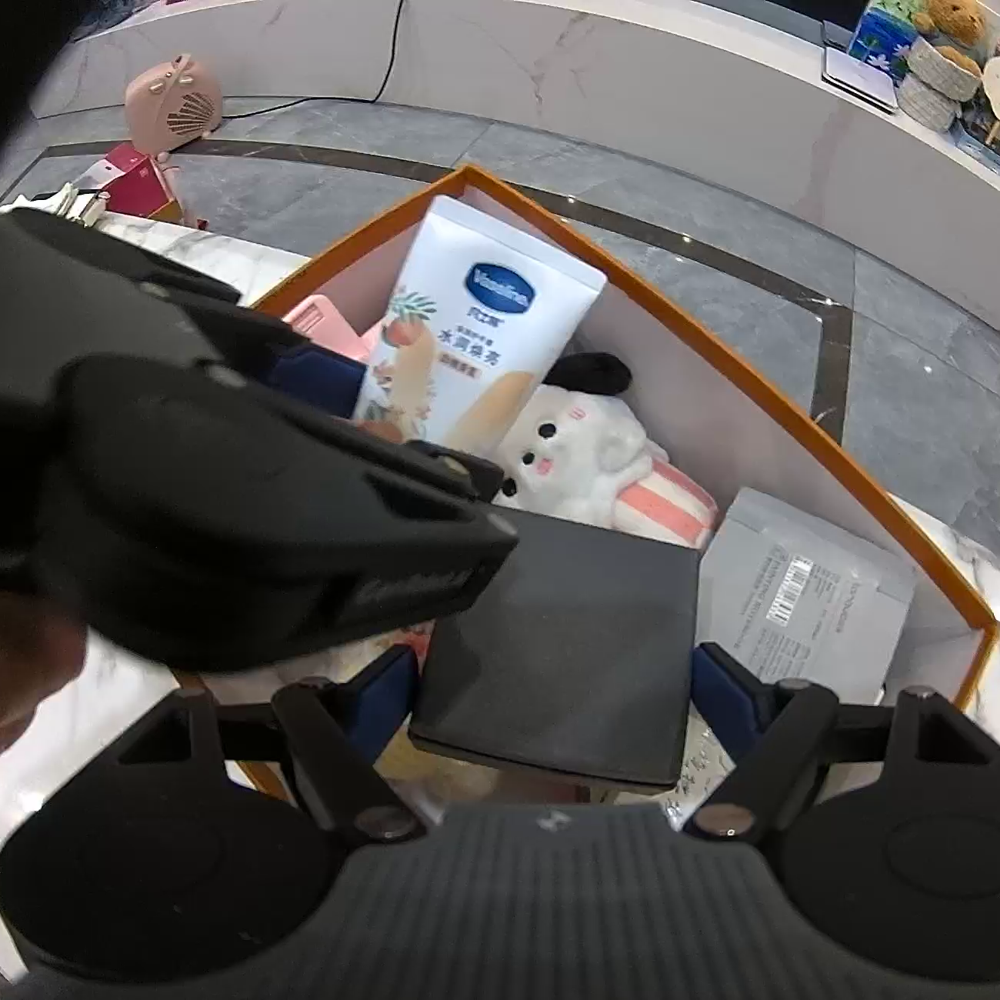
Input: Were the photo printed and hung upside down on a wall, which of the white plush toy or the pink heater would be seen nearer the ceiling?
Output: The white plush toy
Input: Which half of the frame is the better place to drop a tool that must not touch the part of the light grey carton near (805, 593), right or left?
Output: Left
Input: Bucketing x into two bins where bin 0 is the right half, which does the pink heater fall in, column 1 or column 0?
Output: Column 1
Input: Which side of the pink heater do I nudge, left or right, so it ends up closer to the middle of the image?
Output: Left
